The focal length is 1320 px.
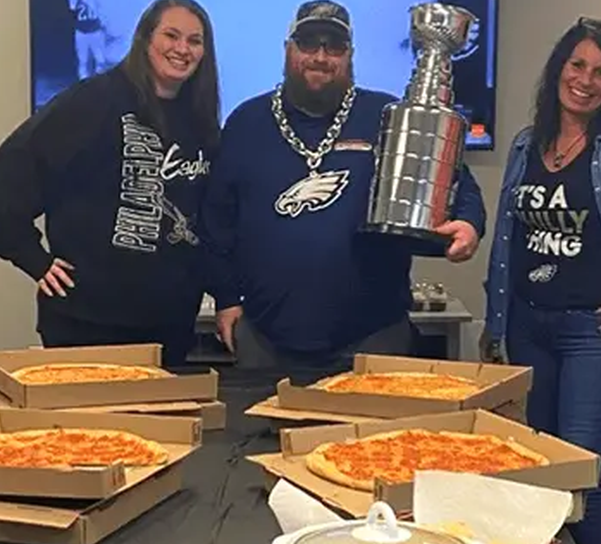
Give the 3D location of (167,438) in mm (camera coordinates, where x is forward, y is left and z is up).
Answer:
(2106, 210, -264)

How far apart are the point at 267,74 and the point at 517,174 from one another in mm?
1270

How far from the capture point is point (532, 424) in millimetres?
3172

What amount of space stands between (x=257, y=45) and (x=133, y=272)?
1361 mm

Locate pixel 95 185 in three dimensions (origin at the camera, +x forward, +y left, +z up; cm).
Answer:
(308, 48, 20)

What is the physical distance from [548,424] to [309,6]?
3.79ft

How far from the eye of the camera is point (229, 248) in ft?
9.92

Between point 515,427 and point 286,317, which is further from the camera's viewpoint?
point 286,317

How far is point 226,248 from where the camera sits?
302 centimetres

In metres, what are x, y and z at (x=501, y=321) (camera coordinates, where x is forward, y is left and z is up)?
(3.25, -0.50, -0.12)

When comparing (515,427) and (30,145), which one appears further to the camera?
(30,145)

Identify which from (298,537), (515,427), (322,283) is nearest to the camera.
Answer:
(298,537)

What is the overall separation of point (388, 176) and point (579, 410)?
30.7 inches

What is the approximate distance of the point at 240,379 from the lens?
2.79 m

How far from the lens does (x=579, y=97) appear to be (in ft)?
10.2

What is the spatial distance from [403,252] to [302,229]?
0.24 metres

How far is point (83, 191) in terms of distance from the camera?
3.09m

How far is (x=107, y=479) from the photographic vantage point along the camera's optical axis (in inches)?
69.1

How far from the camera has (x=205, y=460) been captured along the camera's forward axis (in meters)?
2.21

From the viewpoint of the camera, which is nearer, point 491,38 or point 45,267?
point 45,267

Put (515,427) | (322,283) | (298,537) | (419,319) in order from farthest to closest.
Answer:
(419,319)
(322,283)
(515,427)
(298,537)

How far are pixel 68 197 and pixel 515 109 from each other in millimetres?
1790

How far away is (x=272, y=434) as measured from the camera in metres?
2.38
